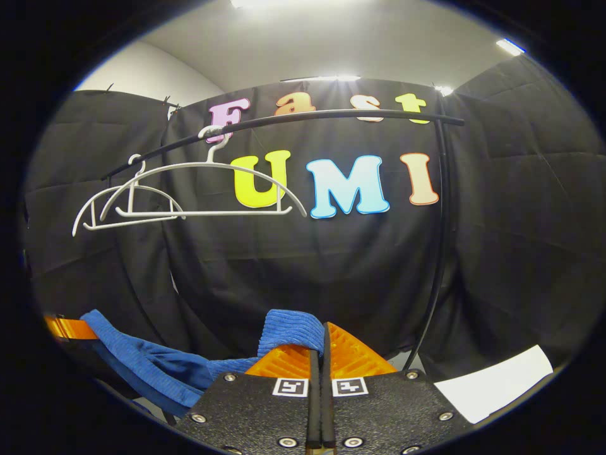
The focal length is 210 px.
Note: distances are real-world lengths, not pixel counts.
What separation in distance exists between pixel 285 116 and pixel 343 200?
0.62 metres

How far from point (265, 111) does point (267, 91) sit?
16.8 cm

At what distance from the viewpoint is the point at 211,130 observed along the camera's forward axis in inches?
11.76

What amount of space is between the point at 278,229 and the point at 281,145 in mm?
469

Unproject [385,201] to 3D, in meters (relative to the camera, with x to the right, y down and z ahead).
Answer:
(0.363, -0.131, 0.838)

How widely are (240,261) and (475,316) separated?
47.31 inches

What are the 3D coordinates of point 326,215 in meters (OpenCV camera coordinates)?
(0.100, -0.061, 0.880)

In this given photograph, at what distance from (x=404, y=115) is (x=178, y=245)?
116.1cm

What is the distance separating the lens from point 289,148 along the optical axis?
3.017 feet

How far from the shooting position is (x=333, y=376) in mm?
70

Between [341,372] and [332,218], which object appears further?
[332,218]

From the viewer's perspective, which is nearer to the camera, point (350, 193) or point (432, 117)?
point (432, 117)

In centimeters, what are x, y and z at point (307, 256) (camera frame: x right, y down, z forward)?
(1.7, 14.5, 89.5)

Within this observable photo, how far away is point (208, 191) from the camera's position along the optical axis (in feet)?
3.17

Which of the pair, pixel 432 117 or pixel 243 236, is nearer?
pixel 432 117

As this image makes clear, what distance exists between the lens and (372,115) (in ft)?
0.89

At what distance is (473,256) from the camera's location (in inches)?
26.74

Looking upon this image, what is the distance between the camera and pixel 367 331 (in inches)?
36.82

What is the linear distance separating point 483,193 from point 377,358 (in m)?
0.97

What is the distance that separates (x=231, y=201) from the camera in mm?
950

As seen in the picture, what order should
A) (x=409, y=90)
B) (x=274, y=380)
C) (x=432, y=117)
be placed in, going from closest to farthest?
(x=274, y=380)
(x=432, y=117)
(x=409, y=90)

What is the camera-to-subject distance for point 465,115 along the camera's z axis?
0.63m

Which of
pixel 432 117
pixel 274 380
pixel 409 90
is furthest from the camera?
pixel 409 90
